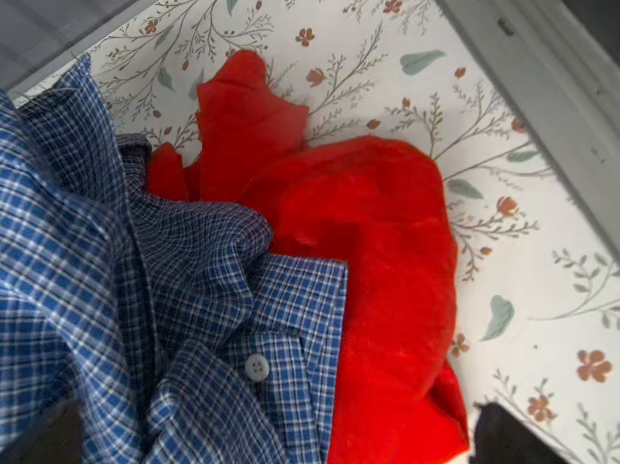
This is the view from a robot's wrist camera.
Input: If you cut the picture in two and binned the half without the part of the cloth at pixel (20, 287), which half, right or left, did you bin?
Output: Right.
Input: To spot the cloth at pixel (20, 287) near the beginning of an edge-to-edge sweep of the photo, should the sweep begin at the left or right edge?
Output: Left.
